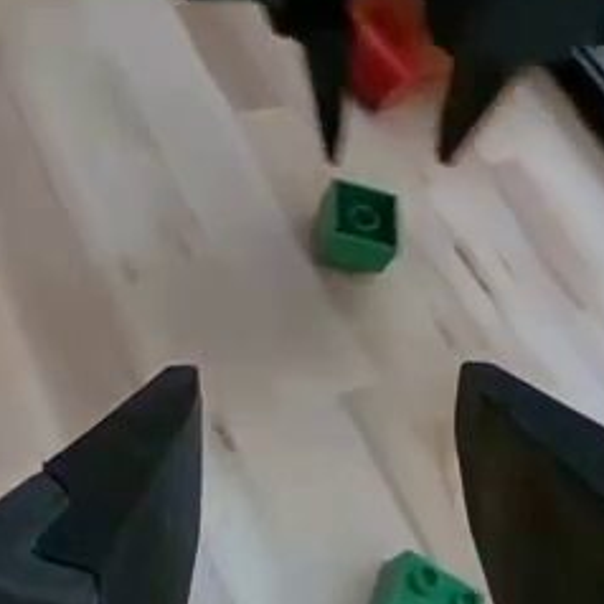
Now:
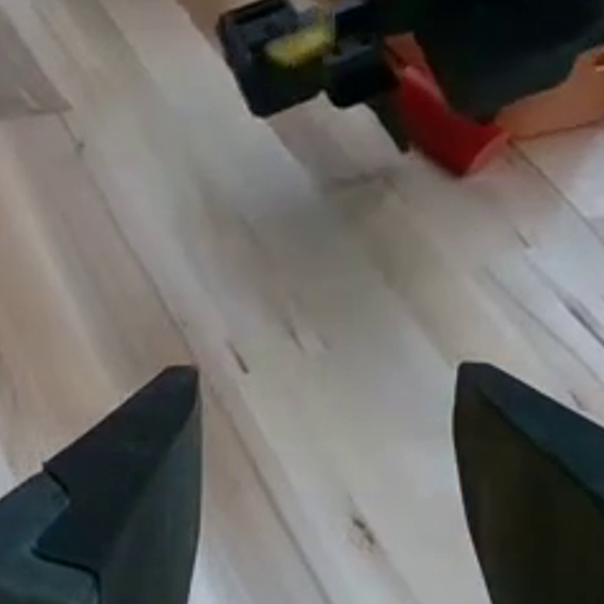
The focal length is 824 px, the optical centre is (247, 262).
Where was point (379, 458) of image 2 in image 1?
[250, 372]
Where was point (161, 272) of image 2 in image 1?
[63, 179]
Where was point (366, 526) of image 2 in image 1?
[226, 433]
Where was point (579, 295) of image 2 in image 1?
[467, 237]
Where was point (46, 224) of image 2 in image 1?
out of view
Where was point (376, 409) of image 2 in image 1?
[255, 327]
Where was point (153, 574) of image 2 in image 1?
on the gripper
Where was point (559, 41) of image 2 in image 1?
moved
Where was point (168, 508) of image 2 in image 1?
on the gripper
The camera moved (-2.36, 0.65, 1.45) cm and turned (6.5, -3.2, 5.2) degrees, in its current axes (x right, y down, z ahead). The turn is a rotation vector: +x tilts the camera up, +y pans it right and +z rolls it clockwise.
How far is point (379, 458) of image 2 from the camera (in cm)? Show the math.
In image 1: (250, 372)
Lens distortion: small
Corrected for the turn = (250, 372) rotated by (-6.5, 3.2, -5.2) degrees = (311, 466)
Shift in x = 311 - 379 = -68 px
Pixels from centre = 311 - 247 = 64 px
Depth = (focal length * move right - pixels from centre * move ahead) / shift = (824 * (-2.36) - 64 * 1.45) / (-68) = (-1944.64 - 92.8) / (-68) = -2037.44 / (-68) = 30.0 cm
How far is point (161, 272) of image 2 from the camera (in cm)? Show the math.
In image 1: (63, 179)
Lens distortion: small
Corrected for the turn = (63, 179) rotated by (-6.5, 3.2, -5.2) degrees = (109, 288)
Shift in x = 109 - 161 = -52 px
Pixels from centre = 109 - 247 = -138 px
Depth = (focal length * move right - pixels from centre * move ahead) / shift = (824 * (-2.36) - (-138) * 1.45) / (-52) = (-1944.64 - (-200.1)) / (-52) = -1744.54 / (-52) = 33.5 cm
